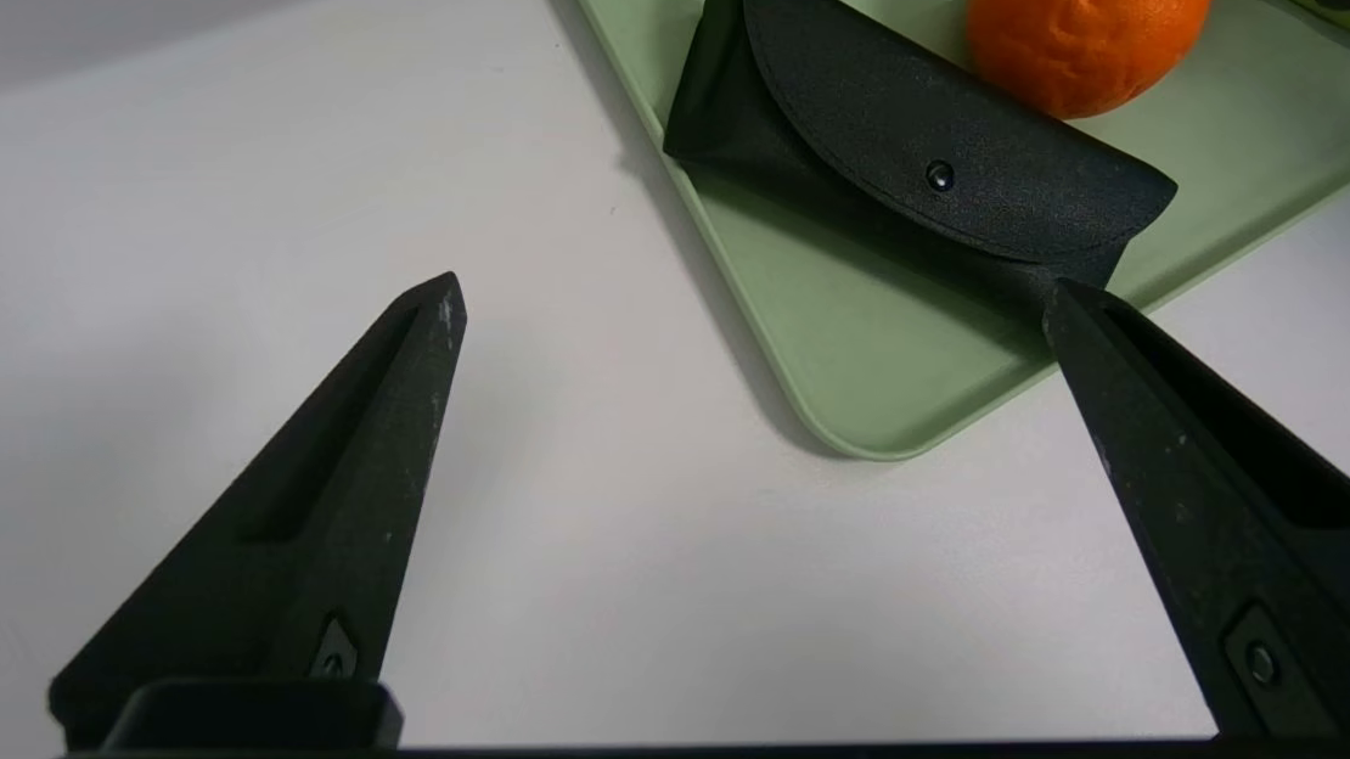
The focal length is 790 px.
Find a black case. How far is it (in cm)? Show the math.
Position in the image: (830, 117)
Endpoints: (690, 47), (1110, 273)
Apparent span = sqrt((1110 - 690)**2 + (273 - 47)**2) = 477 px
Real span ~ 15.8 cm
Distance from the camera = focal length * real span / apparent span = 790 * 15.8 / 477 = 26.2 cm
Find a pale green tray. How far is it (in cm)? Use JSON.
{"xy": [1289, 105], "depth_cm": 34.1}
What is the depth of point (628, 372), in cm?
25.3
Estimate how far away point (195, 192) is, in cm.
23.5
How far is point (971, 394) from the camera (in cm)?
27.5
